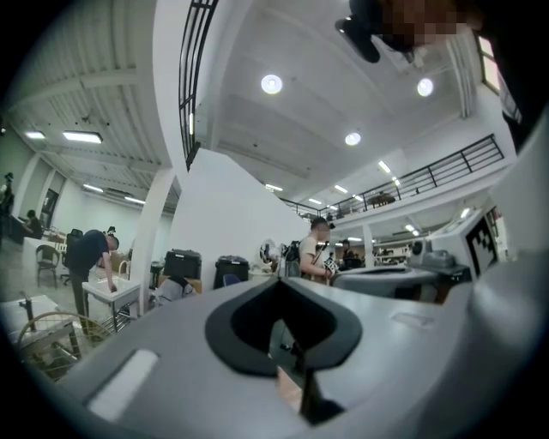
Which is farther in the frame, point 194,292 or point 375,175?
point 375,175

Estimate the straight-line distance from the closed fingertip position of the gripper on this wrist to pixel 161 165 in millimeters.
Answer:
2557

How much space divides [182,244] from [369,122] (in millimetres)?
6941

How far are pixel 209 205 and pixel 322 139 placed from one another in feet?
16.889

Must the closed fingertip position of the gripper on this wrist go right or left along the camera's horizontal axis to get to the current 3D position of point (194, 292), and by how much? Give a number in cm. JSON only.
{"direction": "left", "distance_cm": 91.2}

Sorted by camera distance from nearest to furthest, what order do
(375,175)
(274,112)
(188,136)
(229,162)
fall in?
(188,136) → (229,162) → (274,112) → (375,175)

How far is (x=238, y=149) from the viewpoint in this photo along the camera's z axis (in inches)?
237.14

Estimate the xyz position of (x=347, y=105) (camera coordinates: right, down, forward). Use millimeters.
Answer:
(2505, -3746, 3274)

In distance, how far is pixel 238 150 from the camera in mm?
6040

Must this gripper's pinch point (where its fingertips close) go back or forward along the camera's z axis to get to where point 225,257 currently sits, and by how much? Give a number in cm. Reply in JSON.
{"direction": "forward", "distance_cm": 199.3}

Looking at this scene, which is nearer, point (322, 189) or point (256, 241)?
point (256, 241)

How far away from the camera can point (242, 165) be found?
23.187 ft

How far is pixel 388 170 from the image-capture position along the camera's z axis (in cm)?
551.6

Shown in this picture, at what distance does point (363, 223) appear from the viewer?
4.234m

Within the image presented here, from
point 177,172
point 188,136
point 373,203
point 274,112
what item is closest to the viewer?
point 177,172

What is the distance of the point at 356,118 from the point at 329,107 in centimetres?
111.2

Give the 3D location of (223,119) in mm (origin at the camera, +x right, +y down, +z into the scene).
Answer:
(-2145, -3944, 4465)

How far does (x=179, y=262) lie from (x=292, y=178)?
730.6 centimetres

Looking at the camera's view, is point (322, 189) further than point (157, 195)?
Yes

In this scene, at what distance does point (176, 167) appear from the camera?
1.856 meters

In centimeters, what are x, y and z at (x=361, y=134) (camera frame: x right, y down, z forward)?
(351.9, -324.2, 415.4)

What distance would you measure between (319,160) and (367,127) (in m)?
2.746

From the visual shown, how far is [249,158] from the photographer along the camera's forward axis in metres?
6.466

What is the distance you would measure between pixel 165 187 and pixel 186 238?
3.789 feet

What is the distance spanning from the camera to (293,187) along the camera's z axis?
859.2cm

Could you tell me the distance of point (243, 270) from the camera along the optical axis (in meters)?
2.030

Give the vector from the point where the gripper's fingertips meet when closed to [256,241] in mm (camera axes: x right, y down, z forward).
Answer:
(-448, 622, 2984)
